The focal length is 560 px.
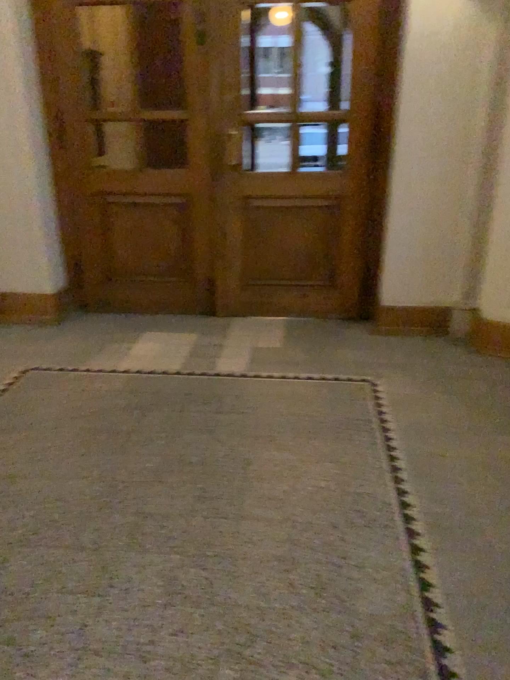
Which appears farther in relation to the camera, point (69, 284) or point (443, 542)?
point (69, 284)

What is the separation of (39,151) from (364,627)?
11.8ft

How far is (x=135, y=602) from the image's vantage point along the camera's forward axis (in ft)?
5.89

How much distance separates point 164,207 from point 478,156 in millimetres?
2122

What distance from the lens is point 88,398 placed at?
10.1 feet

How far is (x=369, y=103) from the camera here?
371 cm

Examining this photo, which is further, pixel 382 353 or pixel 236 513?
pixel 382 353

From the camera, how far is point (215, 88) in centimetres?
374

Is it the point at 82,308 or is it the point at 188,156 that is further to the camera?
the point at 82,308

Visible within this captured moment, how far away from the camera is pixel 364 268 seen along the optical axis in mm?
4137

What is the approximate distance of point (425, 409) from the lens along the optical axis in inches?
116

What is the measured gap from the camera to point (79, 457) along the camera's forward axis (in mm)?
2551

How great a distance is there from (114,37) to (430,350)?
2.92m

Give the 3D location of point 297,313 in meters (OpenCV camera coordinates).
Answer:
(0.33, -0.14, 4.25)

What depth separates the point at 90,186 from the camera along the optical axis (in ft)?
13.2

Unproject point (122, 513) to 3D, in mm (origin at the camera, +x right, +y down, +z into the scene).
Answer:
(-513, 702, 2193)

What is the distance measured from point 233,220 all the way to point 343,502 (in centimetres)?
238

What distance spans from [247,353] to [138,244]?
4.19 feet

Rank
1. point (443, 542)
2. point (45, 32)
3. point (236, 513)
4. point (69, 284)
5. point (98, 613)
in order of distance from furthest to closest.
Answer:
1. point (69, 284)
2. point (45, 32)
3. point (236, 513)
4. point (443, 542)
5. point (98, 613)

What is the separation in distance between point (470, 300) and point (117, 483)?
257 cm

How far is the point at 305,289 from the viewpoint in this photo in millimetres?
4199

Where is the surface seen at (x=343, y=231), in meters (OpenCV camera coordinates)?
(0.63, -0.72, 3.98)

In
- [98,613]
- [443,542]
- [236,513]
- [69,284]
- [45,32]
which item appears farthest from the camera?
[69,284]
